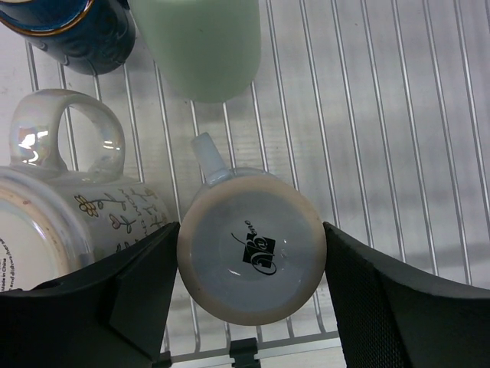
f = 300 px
Input: Would the test x < width / 2 evaluate to true for the floral whitish cup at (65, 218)?
Output: yes
Input: Looking from the camera, where would a wedge on the white mug at (253, 243) stop it from drifting sideways into the floral whitish cup, left or right?
Output: left
Input: If the gripper ignored the item closer to the image's bottom edge, which of the dark blue mug at (89, 34) or the white mug at (253, 243) would it pick?
Output: the dark blue mug
Input: Suppose the photo is turned upside down. Does the dark blue mug at (89, 34) end up nearer the top than the white mug at (253, 243)?
Output: no
Input: After rotating the image a quarter turn to the right, would the dark blue mug at (89, 34) sit above or below the white mug at (253, 243)?
Output: above
Input: Which image half, right or left, should the arm drop a lid in so it is on the other side from the dark blue mug at (89, 34)?
Output: right
